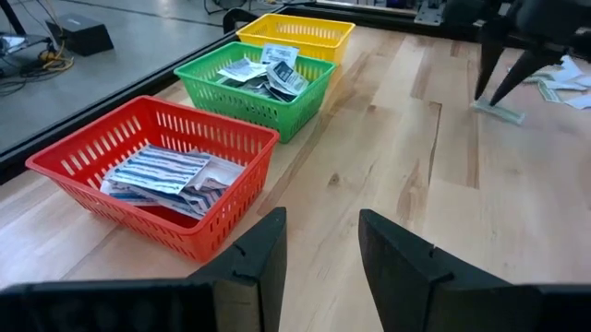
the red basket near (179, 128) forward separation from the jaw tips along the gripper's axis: 183 millimeters
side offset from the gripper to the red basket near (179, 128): 123 millimeters left
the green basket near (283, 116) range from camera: 302 millimeters
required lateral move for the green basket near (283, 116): left
